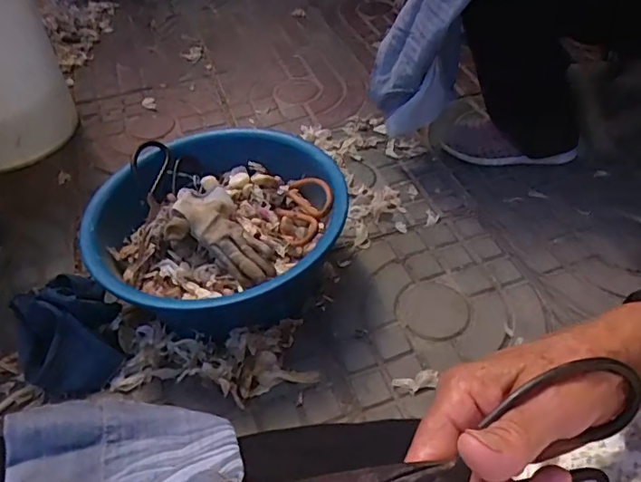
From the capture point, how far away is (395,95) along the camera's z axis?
813 millimetres

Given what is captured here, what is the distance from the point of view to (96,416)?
0.460 m

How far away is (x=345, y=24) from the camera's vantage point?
1213 mm

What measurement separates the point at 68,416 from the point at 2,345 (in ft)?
1.106

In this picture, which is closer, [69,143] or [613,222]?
[613,222]

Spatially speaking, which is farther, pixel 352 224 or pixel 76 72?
pixel 76 72

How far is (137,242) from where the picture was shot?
2.349 feet

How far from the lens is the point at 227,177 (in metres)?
0.816

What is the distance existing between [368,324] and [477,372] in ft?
1.486

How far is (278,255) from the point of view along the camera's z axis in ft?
2.312

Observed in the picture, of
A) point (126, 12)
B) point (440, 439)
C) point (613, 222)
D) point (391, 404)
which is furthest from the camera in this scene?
point (126, 12)

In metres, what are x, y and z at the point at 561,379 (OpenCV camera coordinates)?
(0.102, 0.059, 0.227)

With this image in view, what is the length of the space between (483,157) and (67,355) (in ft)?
2.192

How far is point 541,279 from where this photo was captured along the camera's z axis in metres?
0.713

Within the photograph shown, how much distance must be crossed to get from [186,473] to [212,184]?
463mm

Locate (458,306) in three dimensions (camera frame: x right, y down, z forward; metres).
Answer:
(0.181, 0.086, 0.701)

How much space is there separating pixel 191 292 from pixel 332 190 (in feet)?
0.719

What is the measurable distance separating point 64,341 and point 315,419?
12.67 inches

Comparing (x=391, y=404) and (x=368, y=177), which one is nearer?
(x=391, y=404)

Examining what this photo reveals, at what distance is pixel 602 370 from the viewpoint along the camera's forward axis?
235 millimetres

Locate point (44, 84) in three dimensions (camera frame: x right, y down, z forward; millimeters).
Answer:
(-493, -279, 954)

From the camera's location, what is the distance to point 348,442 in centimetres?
39.5

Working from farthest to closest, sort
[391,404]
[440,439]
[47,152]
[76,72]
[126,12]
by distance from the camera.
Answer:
[126,12] → [76,72] → [47,152] → [391,404] → [440,439]
